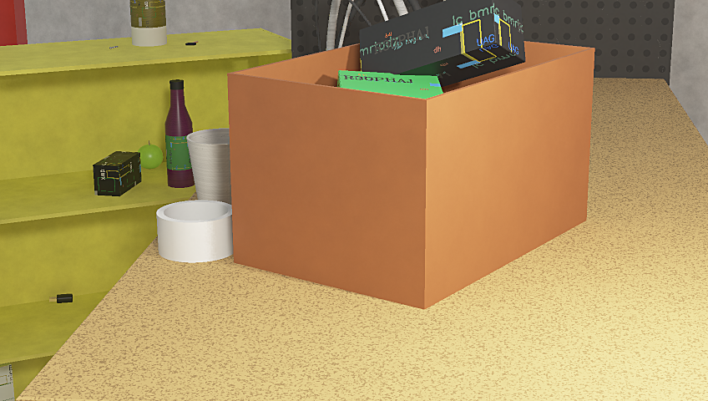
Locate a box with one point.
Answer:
(447, 41)

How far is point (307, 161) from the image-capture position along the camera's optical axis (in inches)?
52.74

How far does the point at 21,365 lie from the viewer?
115.49 inches

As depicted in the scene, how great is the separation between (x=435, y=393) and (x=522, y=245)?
393mm

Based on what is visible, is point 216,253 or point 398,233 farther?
point 216,253

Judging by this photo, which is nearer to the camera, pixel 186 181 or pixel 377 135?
pixel 377 135

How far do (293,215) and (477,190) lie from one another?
20.3 cm

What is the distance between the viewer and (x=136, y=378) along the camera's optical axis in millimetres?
1134

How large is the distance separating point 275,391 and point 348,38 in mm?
1533

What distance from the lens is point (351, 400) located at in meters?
1.09

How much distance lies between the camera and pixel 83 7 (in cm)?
556.8

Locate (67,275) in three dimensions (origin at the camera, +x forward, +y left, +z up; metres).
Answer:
(2.923, 0.669, -0.174)

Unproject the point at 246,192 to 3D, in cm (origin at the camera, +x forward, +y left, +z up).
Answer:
(140.2, 12.0, 0.9)

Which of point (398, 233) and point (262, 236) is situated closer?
point (398, 233)

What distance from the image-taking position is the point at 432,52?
1462mm

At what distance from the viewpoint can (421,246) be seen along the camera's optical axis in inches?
50.28

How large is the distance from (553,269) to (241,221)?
35.5 cm

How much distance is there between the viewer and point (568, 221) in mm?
1544
